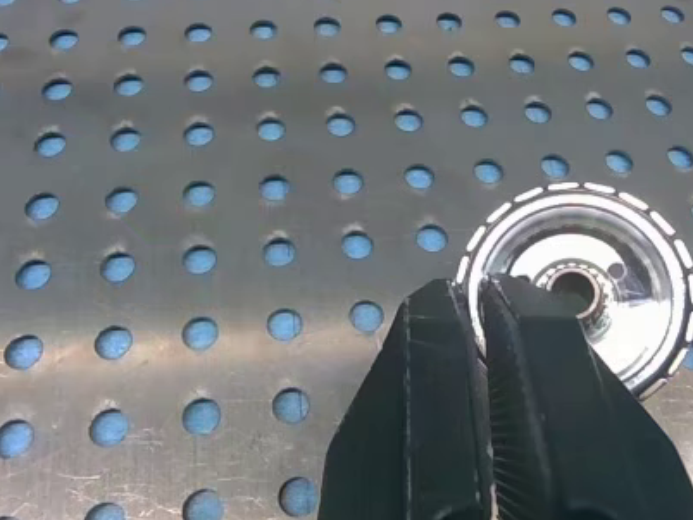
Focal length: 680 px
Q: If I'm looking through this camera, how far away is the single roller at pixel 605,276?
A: 11.2 centimetres.
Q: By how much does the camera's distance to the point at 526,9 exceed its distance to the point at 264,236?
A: 3.9 centimetres.
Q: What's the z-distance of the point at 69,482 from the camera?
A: 14.3 centimetres.
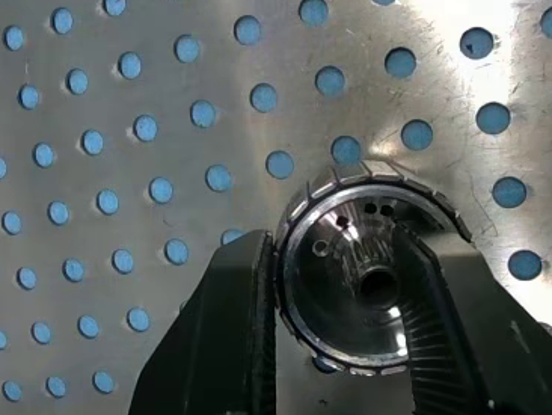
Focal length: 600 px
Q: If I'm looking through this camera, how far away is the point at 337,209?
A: 12.1 centimetres.
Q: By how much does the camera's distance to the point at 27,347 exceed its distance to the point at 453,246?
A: 7.6 centimetres.
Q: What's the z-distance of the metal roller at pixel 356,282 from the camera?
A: 11.7 centimetres.
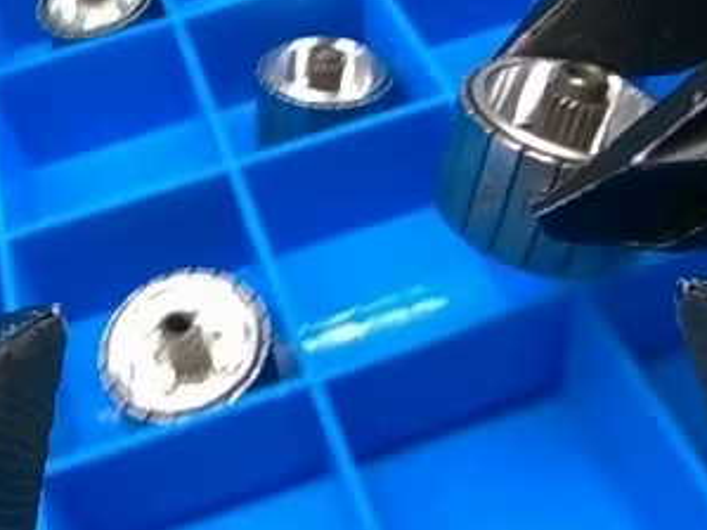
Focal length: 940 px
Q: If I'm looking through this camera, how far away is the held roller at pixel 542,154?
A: 13.0 centimetres.
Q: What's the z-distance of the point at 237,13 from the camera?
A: 23.6 centimetres.
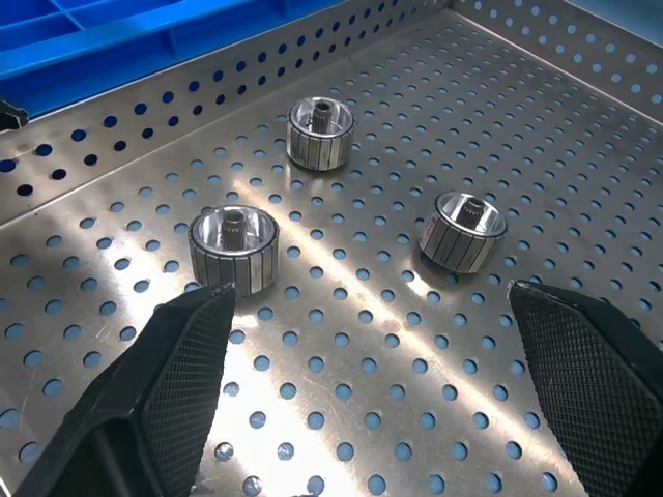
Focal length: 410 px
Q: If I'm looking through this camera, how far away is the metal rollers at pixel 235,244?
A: 18.2 centimetres.
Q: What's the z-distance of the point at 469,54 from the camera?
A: 33.7 centimetres.
